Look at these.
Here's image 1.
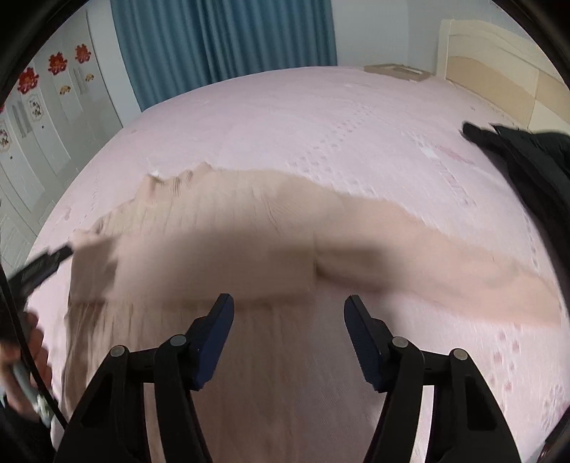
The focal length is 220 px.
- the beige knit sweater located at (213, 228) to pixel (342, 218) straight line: 6 inches.
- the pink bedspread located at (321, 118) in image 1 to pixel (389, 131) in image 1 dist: 6 inches.
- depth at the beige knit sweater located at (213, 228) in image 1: 10 inches.
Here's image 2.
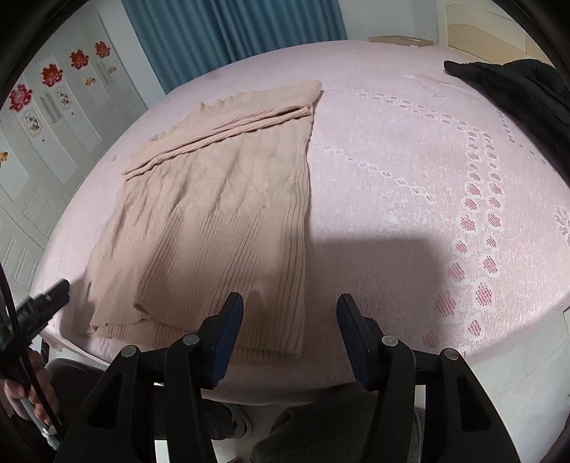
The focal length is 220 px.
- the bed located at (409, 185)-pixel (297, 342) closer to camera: Pixel (297, 342).
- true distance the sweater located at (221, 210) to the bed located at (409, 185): 7 inches.
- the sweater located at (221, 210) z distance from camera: 8 inches.
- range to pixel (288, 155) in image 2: 9 inches.
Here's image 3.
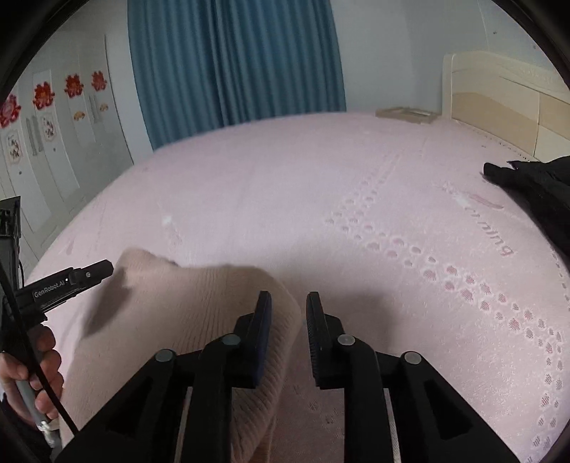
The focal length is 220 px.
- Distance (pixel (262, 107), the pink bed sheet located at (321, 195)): 68 inches.
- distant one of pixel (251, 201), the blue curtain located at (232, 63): The blue curtain located at (232, 63).
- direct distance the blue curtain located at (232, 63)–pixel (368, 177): 70 inches.
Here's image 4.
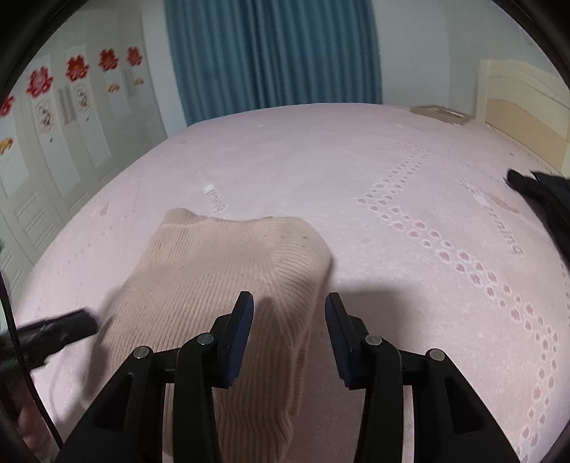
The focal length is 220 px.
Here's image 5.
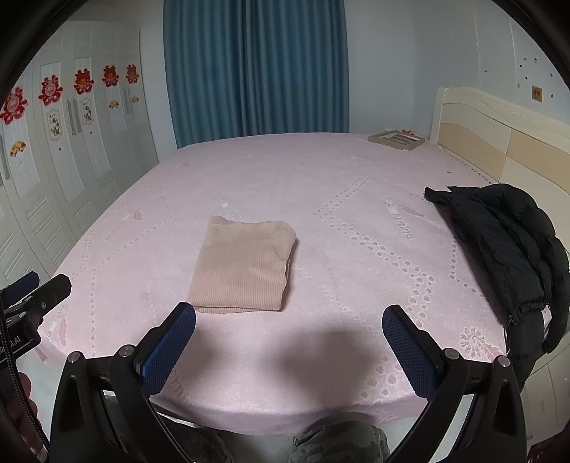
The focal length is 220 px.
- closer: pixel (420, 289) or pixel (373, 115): Pixel (420, 289).
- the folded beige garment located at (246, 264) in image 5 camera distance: 18 inches.
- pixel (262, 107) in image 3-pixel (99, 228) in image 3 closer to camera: Pixel (99, 228) in image 3.
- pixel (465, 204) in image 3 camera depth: 11 inches.
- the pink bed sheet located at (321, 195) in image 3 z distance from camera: 14 inches.
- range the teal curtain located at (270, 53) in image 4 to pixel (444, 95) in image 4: 64 inches.
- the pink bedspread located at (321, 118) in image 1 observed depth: 17 inches.
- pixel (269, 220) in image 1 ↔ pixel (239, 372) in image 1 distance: 6 inches.
